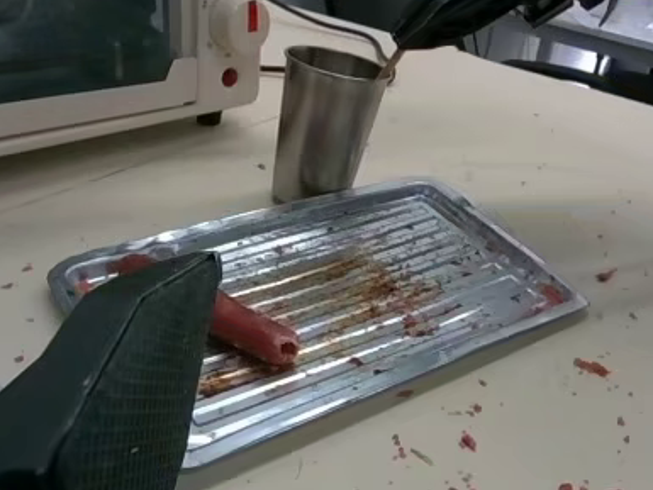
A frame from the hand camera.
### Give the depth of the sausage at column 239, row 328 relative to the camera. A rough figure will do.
27cm

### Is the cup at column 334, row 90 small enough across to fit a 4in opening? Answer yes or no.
yes

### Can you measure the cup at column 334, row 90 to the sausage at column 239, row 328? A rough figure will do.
15cm

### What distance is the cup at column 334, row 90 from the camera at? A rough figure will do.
35cm

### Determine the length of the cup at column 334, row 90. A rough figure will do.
8cm

